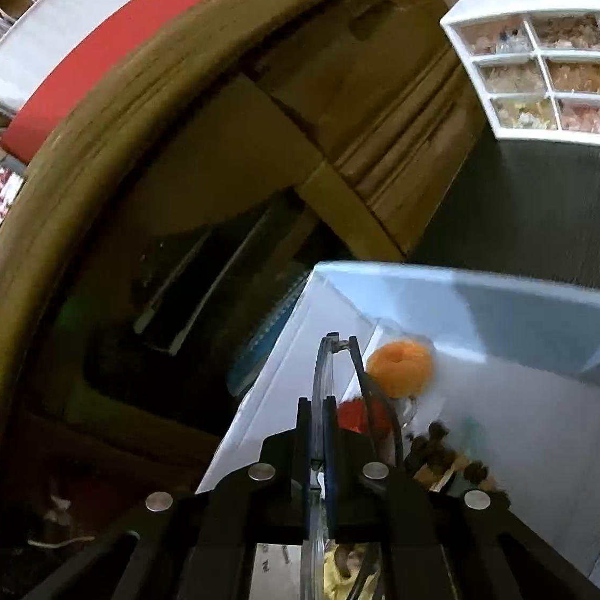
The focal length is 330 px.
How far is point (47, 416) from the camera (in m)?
0.216
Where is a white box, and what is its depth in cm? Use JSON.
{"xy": [549, 366], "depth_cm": 12.2}
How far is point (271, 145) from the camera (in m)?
0.261
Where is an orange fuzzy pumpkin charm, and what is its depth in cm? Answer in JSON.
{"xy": [400, 366], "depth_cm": 16.1}
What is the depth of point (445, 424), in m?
0.151
